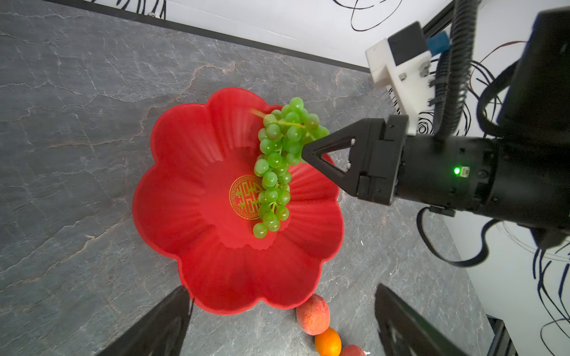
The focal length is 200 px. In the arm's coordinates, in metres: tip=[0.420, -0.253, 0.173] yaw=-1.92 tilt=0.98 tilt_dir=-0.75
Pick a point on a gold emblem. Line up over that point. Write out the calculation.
Gold emblem: at (245, 197)
Spot straight below the gripper: (218, 281)
Gap right in the picture ≈ 0.033 m
Gap up in the picture ≈ 0.097 m
Picture right, in the arm's axes = (cos(yaw), sin(yaw)) = (cos(-1.92), sin(-1.92)) = (-0.342, -0.940)
Picture up, in the arm's axes = (-sin(yaw), cos(yaw)) = (0.940, -0.342)
Move = gap right × picture right + gap up × picture up = 0.033 × (-0.342, -0.940) + 0.097 × (0.940, -0.342) = (0.080, -0.064) m
Target = tip + move = (0.420, -0.253) + (0.080, -0.064) = (0.500, -0.317) m
Length of the move = √(0.080² + (-0.064)²) = 0.102 m
Lined up to begin with (within 0.02 m)? 0.102 ≥ 0.02, so no
